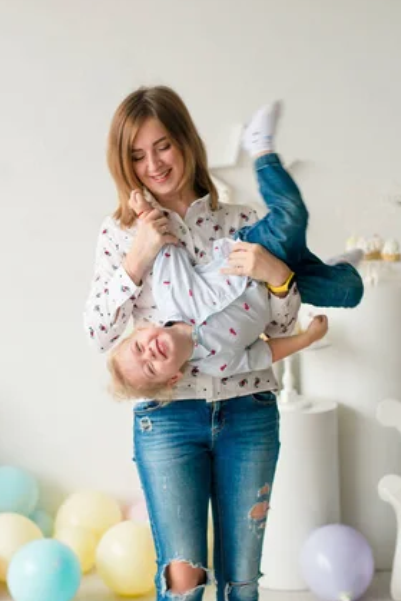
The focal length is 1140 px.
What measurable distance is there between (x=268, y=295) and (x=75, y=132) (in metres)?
1.81

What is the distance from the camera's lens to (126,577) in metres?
3.49

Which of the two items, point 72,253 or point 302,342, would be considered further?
point 72,253

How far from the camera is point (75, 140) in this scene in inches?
156

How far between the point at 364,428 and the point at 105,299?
67.5 inches

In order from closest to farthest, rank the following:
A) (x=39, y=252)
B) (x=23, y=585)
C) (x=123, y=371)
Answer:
(x=123, y=371)
(x=23, y=585)
(x=39, y=252)

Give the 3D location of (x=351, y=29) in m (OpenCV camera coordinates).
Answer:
(0.53, -0.95, 4.03)

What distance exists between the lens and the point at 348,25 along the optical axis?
403 cm

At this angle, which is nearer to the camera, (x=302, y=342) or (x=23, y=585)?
(x=302, y=342)

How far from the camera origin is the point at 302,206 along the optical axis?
89.4 inches

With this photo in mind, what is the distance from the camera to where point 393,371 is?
12.4ft

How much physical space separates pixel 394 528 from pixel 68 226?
59.6 inches

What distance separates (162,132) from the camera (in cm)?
232

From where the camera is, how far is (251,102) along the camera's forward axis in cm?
400

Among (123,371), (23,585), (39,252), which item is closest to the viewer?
(123,371)

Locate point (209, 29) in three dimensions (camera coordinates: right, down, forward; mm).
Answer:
(32, -936, 3977)

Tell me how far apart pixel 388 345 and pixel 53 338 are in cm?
116

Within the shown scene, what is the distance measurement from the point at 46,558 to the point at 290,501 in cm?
80

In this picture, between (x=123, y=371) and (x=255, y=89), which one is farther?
(x=255, y=89)

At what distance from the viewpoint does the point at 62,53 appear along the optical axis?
394cm

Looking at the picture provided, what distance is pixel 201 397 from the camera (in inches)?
90.8

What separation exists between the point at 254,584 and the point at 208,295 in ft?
2.17

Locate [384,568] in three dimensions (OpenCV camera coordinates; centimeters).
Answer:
(61, 89, 380)
